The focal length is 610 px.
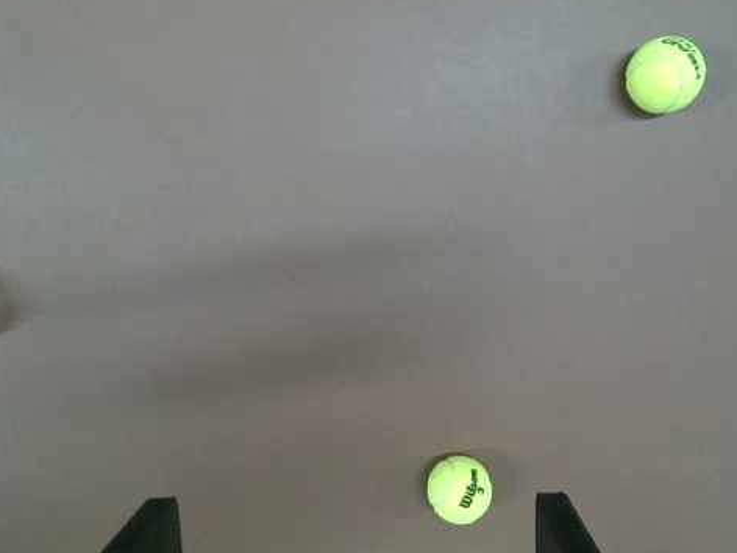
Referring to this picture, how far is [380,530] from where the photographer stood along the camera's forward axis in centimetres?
68.4

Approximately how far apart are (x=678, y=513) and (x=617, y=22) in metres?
0.529

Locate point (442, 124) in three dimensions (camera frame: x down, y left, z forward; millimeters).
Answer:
(-148, -73, 589)

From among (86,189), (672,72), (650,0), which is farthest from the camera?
(86,189)

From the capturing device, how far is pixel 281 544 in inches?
27.38

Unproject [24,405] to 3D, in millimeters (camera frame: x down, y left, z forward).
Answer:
(142, 379, 679)

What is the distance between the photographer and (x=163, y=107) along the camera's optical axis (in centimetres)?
60.2

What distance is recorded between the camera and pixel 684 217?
0.591 m

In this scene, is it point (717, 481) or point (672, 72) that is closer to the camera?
point (672, 72)

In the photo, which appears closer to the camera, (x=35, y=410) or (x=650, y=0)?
(x=650, y=0)

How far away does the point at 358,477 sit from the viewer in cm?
67.1

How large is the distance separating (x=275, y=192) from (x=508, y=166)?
233 millimetres

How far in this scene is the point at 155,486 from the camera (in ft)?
2.261

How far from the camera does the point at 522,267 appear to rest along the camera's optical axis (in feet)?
2.009

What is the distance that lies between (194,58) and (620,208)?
0.443m

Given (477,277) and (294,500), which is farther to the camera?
(294,500)

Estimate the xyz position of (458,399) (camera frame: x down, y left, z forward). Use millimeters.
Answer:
(132, -97, 645)

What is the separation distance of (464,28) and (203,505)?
22.84 inches

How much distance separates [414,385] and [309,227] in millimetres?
200

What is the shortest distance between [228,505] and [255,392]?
14.2 cm

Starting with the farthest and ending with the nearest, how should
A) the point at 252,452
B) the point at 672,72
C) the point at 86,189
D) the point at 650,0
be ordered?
1. the point at 252,452
2. the point at 86,189
3. the point at 650,0
4. the point at 672,72

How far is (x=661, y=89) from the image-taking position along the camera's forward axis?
52.0cm

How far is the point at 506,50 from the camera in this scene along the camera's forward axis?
1.873ft
